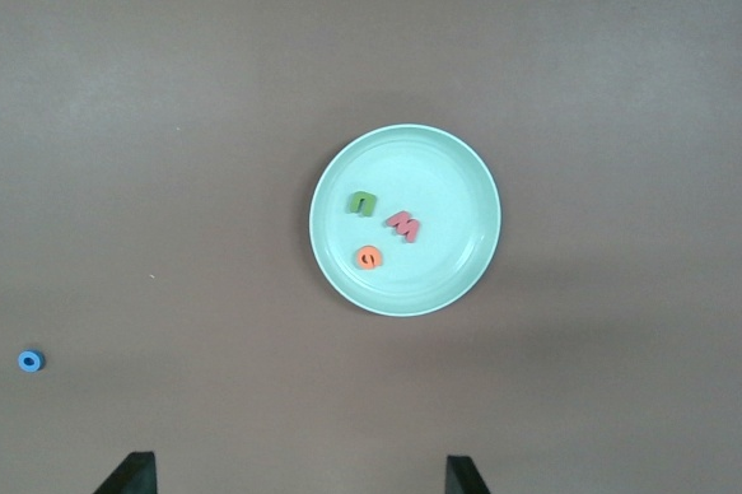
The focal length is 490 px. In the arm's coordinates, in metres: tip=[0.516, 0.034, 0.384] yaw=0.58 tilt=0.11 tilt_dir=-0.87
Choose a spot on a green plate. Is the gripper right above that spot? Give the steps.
Green plate: at (462, 268)
Spot straight below the gripper: (319, 268)
Error right in the image ~ 0.155 m
Error up in the image ~ -0.005 m
Image right, in the arm's axes = (cos(yaw), sin(yaw)) = (cos(0.58), sin(0.58)) = (0.836, 0.548)
Image up, in the arm's axes = (-sin(yaw), cos(yaw)) = (-0.548, 0.836)
Move = error right * image right + error up * image up = 0.155 * (0.836, 0.548) + (-0.005) * (-0.548, 0.836) = (0.132, 0.081) m
New position = tip + move = (0.516, 0.034) + (0.132, 0.081) = (0.648, 0.115) m
Length of the move = sqrt(0.132**2 + 0.081**2) = 0.155 m
Lined up (within 0.02 m)? 0.155 >= 0.02, so no
